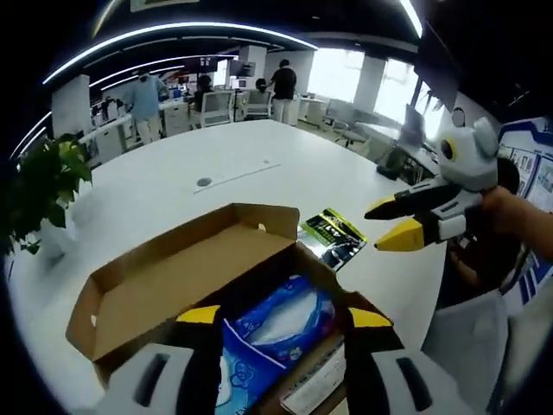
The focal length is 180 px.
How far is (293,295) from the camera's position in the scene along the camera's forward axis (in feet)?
0.683

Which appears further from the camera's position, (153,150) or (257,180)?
(153,150)

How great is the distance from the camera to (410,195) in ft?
0.600

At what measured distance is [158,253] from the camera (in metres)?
0.234

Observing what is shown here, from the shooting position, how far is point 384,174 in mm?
653

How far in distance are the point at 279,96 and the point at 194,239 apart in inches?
129.71

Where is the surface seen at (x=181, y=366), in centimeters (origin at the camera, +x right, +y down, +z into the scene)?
(-3.8, 5.2, 4.4)

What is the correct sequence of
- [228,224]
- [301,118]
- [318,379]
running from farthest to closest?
1. [301,118]
2. [228,224]
3. [318,379]

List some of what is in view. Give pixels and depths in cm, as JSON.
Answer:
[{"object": "open shoe box", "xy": [186, 267], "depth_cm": 20.8}]

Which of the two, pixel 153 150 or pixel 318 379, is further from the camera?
pixel 153 150

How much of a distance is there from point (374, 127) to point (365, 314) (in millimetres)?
2493

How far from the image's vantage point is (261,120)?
1.025 meters

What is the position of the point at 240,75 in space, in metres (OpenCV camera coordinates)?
(-0.824, -2.777, 2.439)

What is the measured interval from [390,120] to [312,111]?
1.916 m

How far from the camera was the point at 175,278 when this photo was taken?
0.186 meters

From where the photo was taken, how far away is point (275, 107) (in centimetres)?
283.2

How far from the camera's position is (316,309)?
18.5 centimetres

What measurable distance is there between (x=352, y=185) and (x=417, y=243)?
16.68 inches
